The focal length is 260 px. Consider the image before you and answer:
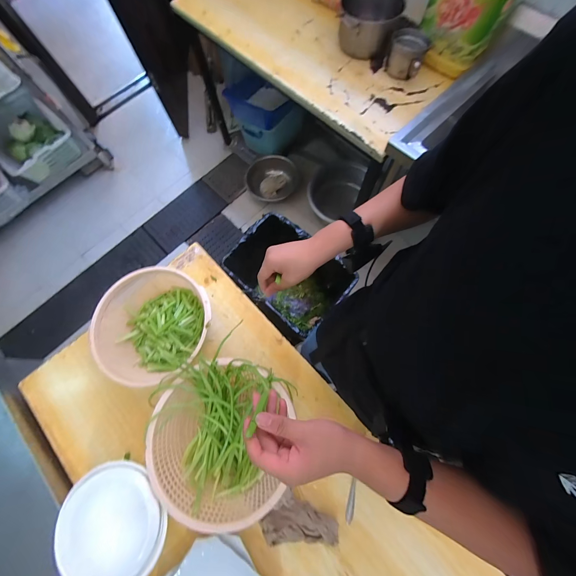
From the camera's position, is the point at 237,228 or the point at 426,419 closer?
the point at 426,419

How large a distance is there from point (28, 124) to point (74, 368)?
1792 mm

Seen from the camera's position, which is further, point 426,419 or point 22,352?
point 22,352

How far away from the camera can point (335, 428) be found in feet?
0.986

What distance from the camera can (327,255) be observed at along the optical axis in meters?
0.427

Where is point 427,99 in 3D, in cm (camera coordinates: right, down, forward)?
(48.5, -65.7, 89.5)

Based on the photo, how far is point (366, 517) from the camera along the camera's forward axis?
587 millimetres

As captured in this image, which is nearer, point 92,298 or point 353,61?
point 353,61

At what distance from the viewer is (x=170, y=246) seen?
166.0 centimetres

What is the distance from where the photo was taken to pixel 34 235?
1673mm

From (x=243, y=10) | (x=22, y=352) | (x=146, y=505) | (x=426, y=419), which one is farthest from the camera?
(x=22, y=352)

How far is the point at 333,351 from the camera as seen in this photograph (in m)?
0.519

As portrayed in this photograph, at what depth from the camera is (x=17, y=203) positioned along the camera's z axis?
5.226ft

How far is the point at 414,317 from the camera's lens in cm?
40.3

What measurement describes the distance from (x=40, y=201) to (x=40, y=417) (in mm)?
1700

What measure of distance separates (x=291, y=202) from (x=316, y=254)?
136.8 cm

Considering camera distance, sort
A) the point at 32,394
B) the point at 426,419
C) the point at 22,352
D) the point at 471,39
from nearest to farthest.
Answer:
the point at 426,419 < the point at 32,394 < the point at 471,39 < the point at 22,352

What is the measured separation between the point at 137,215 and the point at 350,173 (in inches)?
59.43

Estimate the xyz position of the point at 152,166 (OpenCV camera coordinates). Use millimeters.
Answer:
(-1040, -937, 1974)

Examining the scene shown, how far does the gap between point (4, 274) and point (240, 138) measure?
176.6 cm

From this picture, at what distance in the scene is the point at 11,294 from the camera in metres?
1.595

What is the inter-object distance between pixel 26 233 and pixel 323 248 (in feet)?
7.133

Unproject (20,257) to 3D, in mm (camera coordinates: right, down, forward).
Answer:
(-1716, -197, 1641)
